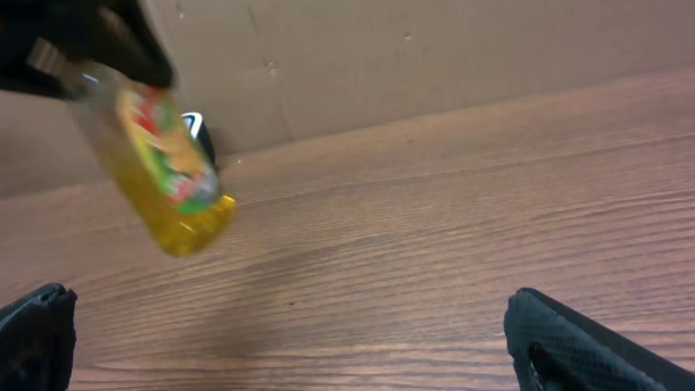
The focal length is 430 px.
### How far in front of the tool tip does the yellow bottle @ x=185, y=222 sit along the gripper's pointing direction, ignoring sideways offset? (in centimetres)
14.7

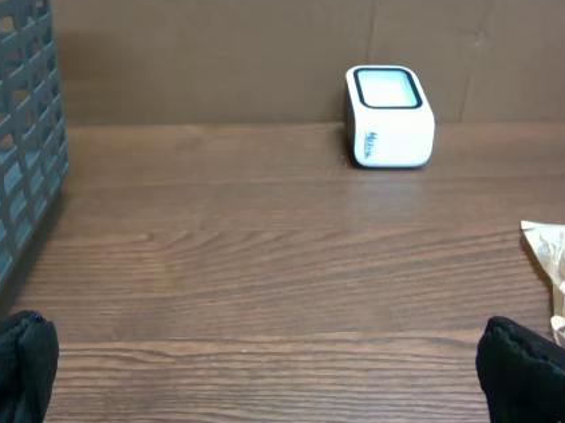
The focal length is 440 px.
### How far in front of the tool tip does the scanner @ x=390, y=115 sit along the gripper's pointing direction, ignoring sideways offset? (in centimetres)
39.6

